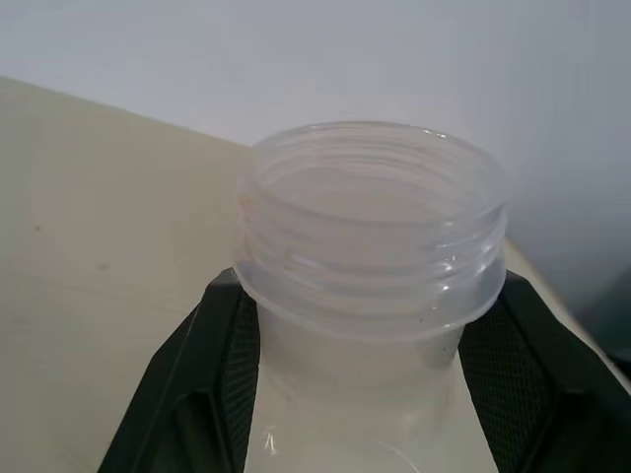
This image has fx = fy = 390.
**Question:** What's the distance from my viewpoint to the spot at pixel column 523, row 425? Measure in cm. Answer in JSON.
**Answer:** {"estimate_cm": 6.4}

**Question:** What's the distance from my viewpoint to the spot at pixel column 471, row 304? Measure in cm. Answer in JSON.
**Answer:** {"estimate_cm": 7.2}

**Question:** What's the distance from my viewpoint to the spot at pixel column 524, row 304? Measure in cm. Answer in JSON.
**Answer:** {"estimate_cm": 7.1}

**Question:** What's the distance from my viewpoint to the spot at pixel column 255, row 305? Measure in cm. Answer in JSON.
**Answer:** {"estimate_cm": 7.5}

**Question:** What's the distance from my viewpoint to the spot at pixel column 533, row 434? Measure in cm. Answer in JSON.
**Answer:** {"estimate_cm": 6.2}

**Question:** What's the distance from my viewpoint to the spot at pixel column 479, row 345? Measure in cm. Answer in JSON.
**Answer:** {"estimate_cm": 7.7}

